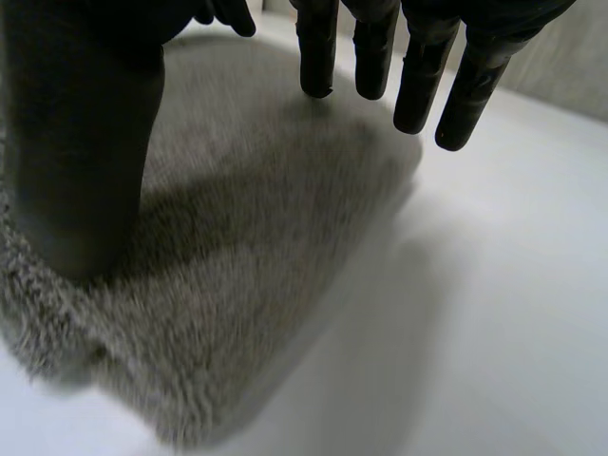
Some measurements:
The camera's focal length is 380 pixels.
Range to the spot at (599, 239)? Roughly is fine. 31 cm
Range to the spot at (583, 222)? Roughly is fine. 32 cm
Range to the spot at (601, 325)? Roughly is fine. 25 cm
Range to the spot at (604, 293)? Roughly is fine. 27 cm
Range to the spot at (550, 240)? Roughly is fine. 30 cm
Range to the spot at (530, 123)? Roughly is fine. 47 cm
